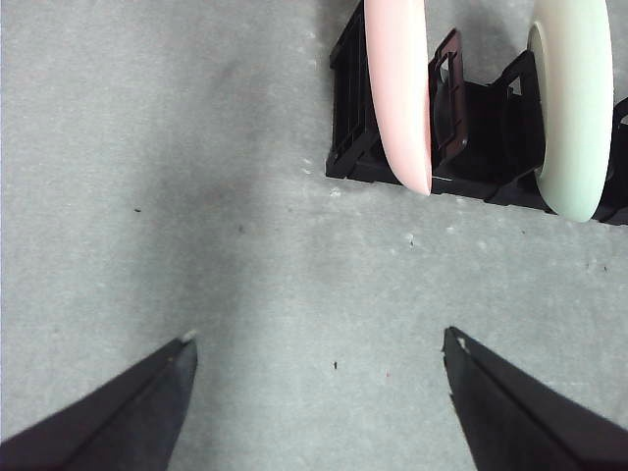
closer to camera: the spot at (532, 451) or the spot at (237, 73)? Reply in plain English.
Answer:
When the spot at (532, 451) and the spot at (237, 73) are compared by distance to the camera, the closer is the spot at (532, 451).
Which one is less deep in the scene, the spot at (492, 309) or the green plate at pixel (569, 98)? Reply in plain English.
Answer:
Between the spot at (492, 309) and the green plate at pixel (569, 98), the one that comes first in depth is the green plate at pixel (569, 98).
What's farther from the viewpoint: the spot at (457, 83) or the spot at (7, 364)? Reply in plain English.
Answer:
For the spot at (457, 83) versus the spot at (7, 364), the deeper object is the spot at (457, 83).
